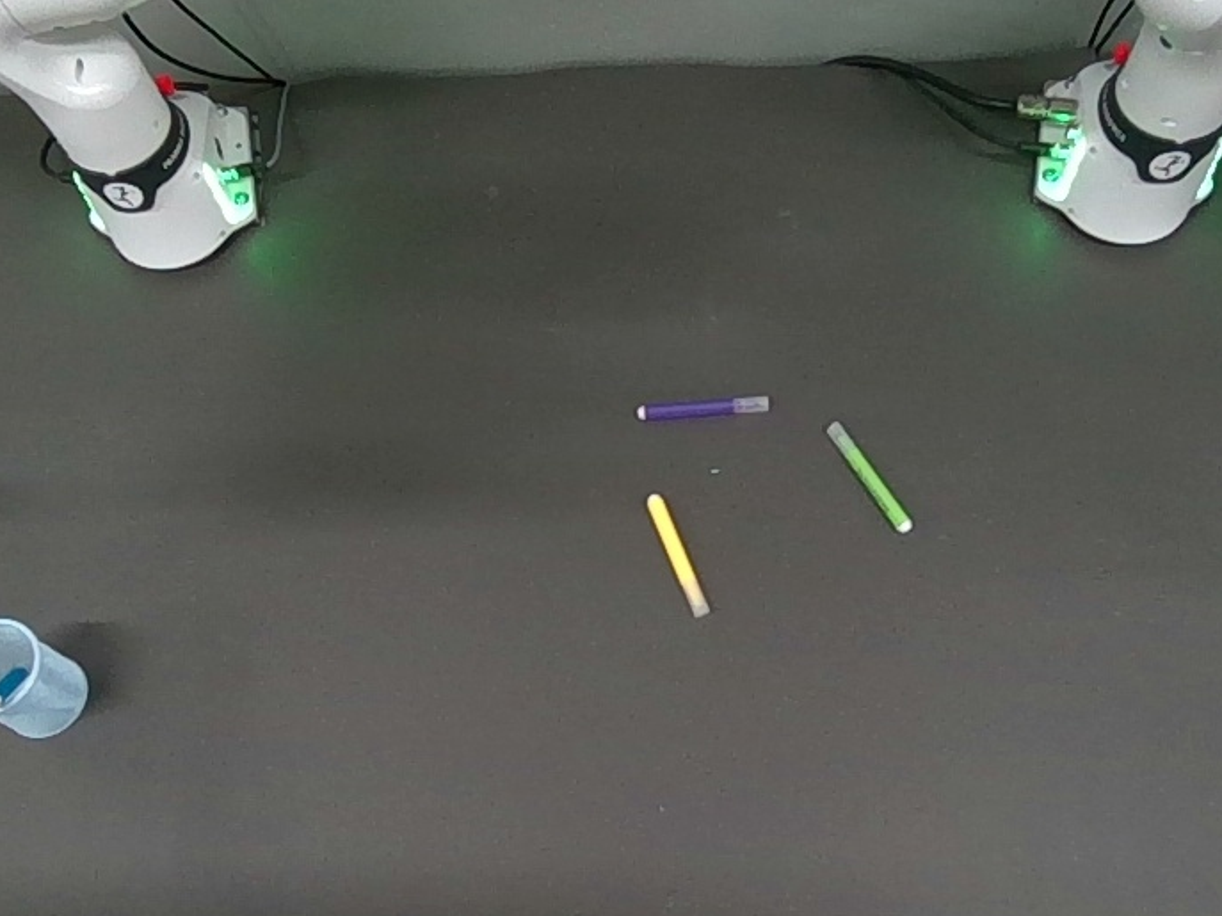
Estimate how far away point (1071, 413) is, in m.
1.155
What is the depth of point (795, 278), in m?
1.226
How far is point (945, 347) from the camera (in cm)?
119.2
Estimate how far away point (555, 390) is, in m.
1.197
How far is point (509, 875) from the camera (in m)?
1.027
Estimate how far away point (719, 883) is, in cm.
101.6
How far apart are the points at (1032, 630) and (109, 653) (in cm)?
87.6
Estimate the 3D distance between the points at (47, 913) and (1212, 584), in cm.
110.3
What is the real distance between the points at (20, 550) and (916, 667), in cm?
88.5
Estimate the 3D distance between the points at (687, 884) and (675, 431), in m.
0.447
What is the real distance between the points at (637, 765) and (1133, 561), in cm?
51.0
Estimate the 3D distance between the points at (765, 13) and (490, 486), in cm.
62.4
